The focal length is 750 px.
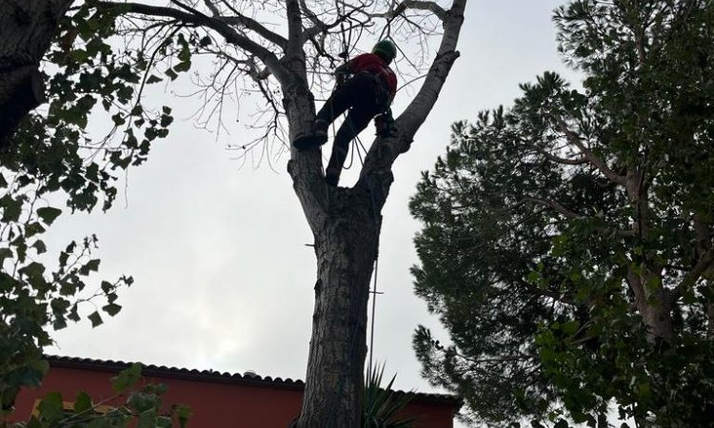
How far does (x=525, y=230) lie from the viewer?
1016cm

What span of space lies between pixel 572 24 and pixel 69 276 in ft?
29.3

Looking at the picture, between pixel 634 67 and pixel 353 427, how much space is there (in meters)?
4.72

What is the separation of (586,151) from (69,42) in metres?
7.74

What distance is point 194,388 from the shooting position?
345 inches

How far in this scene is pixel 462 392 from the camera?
975cm

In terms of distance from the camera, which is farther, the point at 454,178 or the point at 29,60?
the point at 454,178

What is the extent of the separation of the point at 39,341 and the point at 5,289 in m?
0.20

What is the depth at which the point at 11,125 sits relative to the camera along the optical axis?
2.69 metres

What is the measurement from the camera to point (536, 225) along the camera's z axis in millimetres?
10156

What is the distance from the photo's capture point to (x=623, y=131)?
5.84 m

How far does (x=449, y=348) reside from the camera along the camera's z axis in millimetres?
10320

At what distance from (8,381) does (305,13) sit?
4065mm

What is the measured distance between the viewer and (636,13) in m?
7.67

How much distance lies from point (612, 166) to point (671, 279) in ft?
5.32

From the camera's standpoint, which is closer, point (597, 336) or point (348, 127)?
point (597, 336)

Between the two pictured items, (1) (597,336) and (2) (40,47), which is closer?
(2) (40,47)

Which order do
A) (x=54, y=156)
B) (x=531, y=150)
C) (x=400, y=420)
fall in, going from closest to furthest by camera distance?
(x=54, y=156), (x=400, y=420), (x=531, y=150)

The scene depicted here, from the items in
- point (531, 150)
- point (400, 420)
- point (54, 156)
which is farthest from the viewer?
point (531, 150)

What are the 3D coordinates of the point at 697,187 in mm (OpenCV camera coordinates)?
(2231, -172, 4906)

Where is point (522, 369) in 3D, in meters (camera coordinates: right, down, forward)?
(2.15, 2.03, 9.76)

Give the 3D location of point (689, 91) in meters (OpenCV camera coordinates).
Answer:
(2.39, -0.88, 5.37)

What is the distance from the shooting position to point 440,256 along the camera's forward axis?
10375mm
